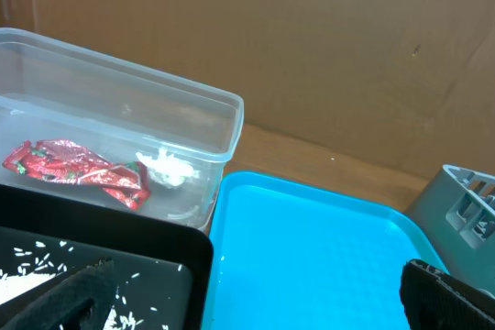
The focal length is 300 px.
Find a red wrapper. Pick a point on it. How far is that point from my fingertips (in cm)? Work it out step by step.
Where the fingertips would meet: pixel (257, 271), depth ≈ 9.5 cm
Red wrapper: pixel (56, 161), depth ≈ 29.7 cm
Forward = object depth - fingertip depth = 29.7 - 9.5 = 20.2 cm
Right of the fingertips ≈ -20.4 cm
Down from the fingertips ≈ -3.8 cm
Distance = √(forward² + right² + down²) = √(20.2² + (-20.4)² + (-3.8)²) = 29.0 cm
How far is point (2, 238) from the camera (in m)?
0.25
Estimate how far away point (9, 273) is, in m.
0.23
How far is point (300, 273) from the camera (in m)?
0.32
